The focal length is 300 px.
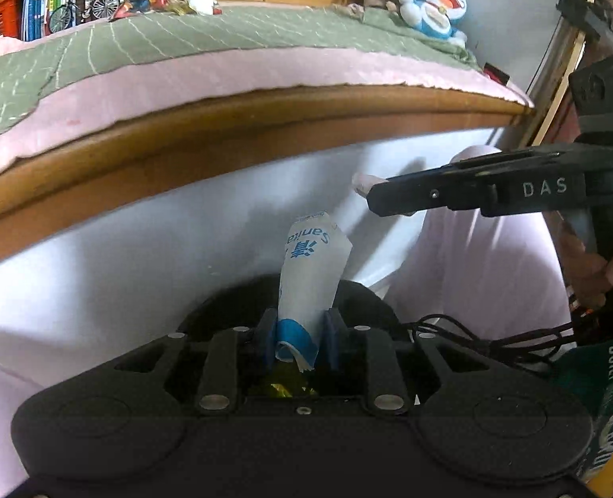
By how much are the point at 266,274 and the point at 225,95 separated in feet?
0.91

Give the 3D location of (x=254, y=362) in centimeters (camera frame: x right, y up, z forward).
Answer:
(-1.6, -3.6, 8.9)

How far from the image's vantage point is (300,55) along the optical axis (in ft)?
0.73

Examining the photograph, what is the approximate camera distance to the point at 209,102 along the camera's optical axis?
149 millimetres

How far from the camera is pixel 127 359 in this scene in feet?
0.23

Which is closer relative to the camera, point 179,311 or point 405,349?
point 405,349

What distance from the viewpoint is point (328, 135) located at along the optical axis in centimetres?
23.9

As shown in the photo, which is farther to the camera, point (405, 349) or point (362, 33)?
point (362, 33)

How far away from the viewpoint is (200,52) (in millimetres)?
189

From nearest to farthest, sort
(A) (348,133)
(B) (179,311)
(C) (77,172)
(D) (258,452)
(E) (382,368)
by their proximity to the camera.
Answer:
1. (D) (258,452)
2. (E) (382,368)
3. (C) (77,172)
4. (A) (348,133)
5. (B) (179,311)

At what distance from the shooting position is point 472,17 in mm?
544

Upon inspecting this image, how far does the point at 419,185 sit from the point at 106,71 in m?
0.22

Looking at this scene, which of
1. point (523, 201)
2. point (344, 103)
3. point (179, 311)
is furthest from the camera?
point (179, 311)

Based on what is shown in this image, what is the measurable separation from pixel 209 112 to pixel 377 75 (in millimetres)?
162

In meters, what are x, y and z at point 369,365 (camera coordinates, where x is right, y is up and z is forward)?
(0.017, -0.031, 0.075)

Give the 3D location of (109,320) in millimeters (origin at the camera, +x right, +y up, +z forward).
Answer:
(-207, -76, 258)

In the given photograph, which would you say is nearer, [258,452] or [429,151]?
[258,452]

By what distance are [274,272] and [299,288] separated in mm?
272

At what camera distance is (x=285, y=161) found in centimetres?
25.6

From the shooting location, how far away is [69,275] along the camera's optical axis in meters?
0.19

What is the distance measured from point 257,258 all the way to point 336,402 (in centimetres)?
30.9

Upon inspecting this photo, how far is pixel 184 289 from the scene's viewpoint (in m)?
0.31

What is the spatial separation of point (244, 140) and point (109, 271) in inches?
6.30
